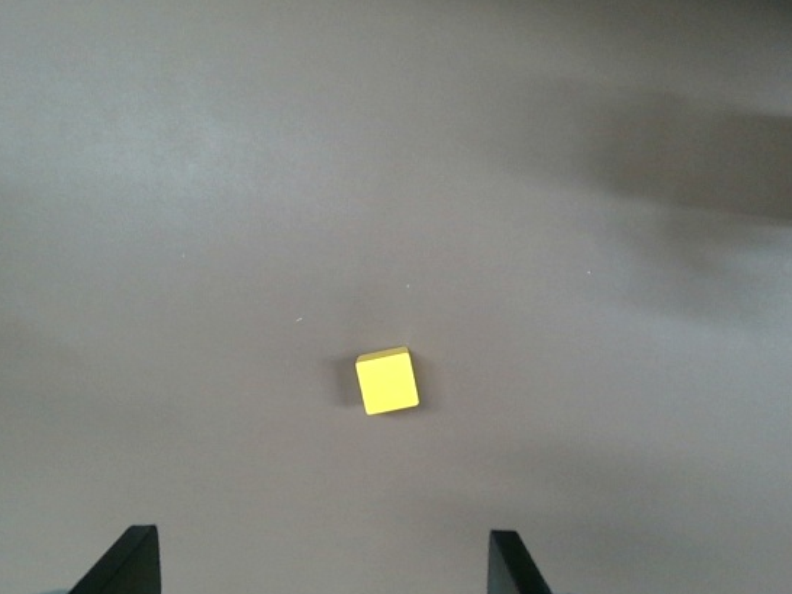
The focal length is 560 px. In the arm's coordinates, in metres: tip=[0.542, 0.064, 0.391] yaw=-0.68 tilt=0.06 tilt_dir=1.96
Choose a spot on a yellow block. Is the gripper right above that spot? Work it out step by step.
Yellow block: pixel (383, 372)
Spot straight below the gripper: (371, 371)
Error right in the image ~ 0.011 m
Error up in the image ~ -0.001 m
Image right, in the arm's axes = (cos(yaw), sin(yaw)) = (cos(-0.68), sin(-0.68)) = (0.778, -0.629)
Image up, in the arm's axes = (-sin(yaw), cos(yaw)) = (0.629, 0.778)
Move = error right * image right + error up * image up = 0.011 * (0.778, -0.629) + (-0.001) * (0.629, 0.778) = (0.008, -0.008) m
New position = tip + move = (0.542, 0.064) + (0.008, -0.008) = (0.550, 0.056) m
Length of the move = sqrt(0.008**2 + (-0.008)**2) = 0.011 m
Lined up (within 0.02 m)? 0.011 < 0.02, so yes
